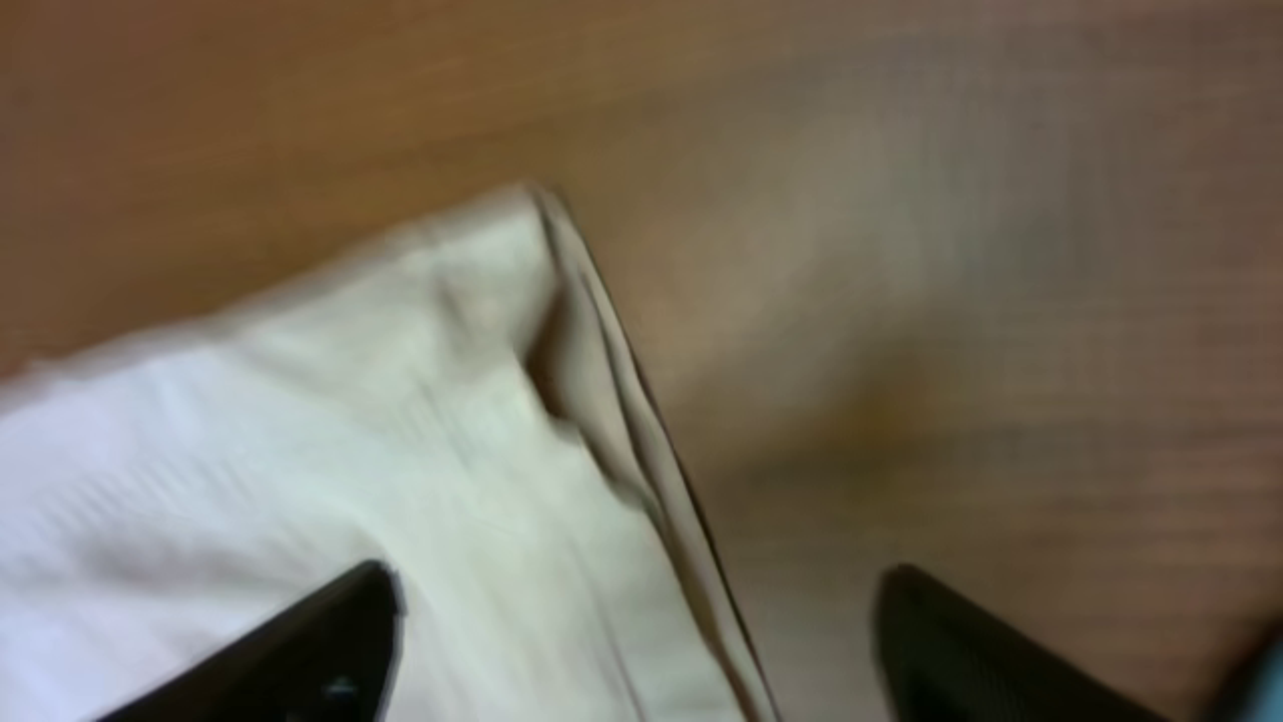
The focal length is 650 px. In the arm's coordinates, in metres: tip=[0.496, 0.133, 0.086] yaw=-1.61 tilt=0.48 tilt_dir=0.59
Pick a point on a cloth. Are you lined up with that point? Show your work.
Cloth: pixel (305, 434)
Spot straight below the gripper: (735, 467)
Offset right in the picture: about -0.149 m
Offset up in the picture: about 0.001 m
Picture right, in the arm's axes = (cos(yaw), sin(yaw)) = (cos(-1.61), sin(-1.61)) = (-0.039, -0.999)
Picture up, in the arm's axes = (-sin(yaw), cos(yaw)) = (0.999, -0.039)
Move = offset right * picture right + offset up * picture up = -0.149 * (-0.039, -0.999) + 0.001 * (0.999, -0.039) = (0.007, 0.149) m
New position = tip + move = (0.496, 0.133) + (0.007, 0.149) = (0.503, 0.282) m
Length of the move = sqrt(0.007^2 + 0.149^2) = 0.149 m
Lined up (within 0.02 m)? 0.149 >= 0.02, so no
